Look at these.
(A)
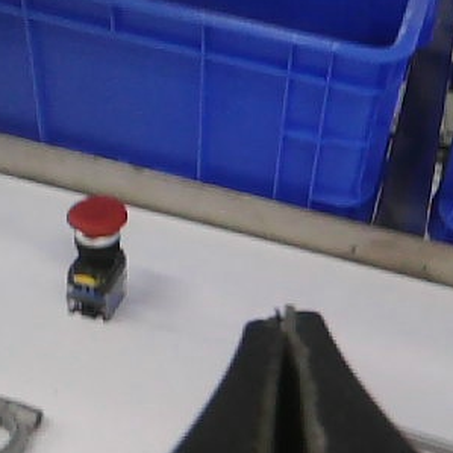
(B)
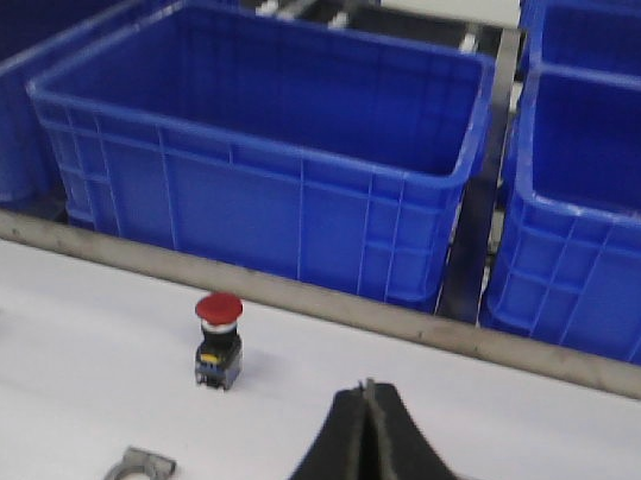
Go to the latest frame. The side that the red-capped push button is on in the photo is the left.
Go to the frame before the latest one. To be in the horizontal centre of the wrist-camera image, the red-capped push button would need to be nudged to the right.
